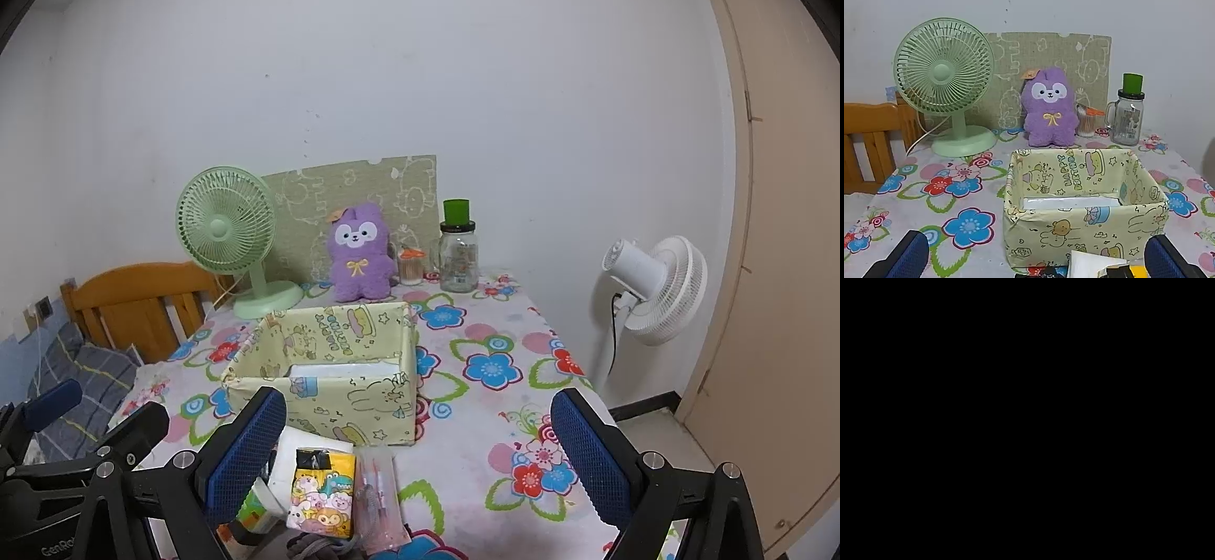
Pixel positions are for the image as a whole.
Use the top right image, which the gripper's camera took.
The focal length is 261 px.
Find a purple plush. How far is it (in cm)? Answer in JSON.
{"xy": [1048, 106], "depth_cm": 64.0}
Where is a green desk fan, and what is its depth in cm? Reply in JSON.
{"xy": [947, 83], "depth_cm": 49.2}
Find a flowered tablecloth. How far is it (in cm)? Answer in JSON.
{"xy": [957, 269], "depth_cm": 31.2}
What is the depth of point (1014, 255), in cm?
30.0
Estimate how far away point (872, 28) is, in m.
0.605
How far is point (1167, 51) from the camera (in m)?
0.693
